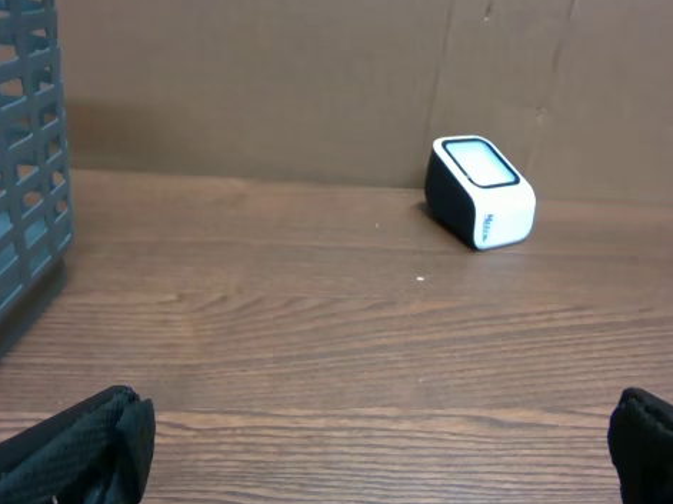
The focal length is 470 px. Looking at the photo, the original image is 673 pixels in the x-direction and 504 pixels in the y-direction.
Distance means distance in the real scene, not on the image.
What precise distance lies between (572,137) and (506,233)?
0.217 metres

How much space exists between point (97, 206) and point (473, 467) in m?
0.460

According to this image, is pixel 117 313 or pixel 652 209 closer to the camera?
pixel 117 313

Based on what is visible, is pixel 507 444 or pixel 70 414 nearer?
pixel 70 414

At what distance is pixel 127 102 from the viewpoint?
58.4 centimetres

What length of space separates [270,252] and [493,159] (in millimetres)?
276

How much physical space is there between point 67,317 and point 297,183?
0.329m

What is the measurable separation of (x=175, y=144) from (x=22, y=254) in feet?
1.084

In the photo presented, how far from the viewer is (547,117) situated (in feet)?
1.950

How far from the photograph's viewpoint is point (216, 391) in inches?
12.21

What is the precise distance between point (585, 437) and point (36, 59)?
426 millimetres

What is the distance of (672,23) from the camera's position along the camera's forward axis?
0.536m

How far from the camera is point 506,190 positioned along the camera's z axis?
49.1 centimetres

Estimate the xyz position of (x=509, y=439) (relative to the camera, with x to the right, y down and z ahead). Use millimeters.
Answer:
(111, 120, 291)

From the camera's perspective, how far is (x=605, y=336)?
38.8 cm

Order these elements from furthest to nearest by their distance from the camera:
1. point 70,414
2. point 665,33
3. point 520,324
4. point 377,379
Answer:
1. point 665,33
2. point 520,324
3. point 377,379
4. point 70,414

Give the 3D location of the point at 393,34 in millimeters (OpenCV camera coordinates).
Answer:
(68, -257, 544)

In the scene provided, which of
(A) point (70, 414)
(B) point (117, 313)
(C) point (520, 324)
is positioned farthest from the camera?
(C) point (520, 324)

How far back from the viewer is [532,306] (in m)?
0.418

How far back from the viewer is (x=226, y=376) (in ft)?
1.059

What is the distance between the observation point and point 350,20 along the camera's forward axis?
0.536 meters

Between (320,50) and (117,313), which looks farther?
(320,50)

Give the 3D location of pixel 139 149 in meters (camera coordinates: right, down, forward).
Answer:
(-0.253, -0.133, 0.613)
